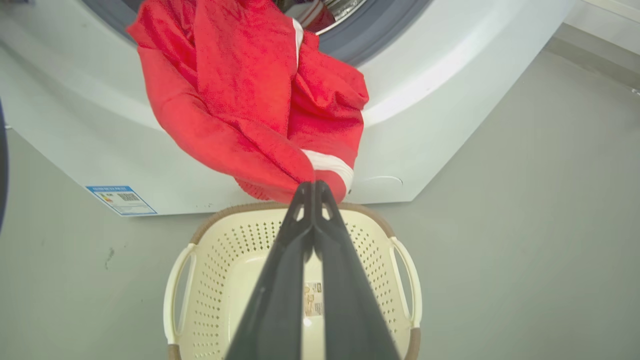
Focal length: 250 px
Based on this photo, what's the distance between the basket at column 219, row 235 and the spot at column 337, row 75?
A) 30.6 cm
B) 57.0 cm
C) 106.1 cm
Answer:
A) 30.6 cm
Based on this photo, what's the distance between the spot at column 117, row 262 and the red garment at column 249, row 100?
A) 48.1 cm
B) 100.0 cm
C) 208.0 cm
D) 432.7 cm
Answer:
A) 48.1 cm
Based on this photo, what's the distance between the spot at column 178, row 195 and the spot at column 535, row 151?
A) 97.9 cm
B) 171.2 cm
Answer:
A) 97.9 cm
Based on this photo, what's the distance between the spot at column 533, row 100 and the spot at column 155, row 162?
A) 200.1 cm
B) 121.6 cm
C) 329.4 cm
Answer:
B) 121.6 cm
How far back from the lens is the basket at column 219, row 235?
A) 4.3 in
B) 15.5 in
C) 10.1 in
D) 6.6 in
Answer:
B) 15.5 in
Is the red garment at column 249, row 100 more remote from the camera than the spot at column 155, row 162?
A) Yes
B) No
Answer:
B) No
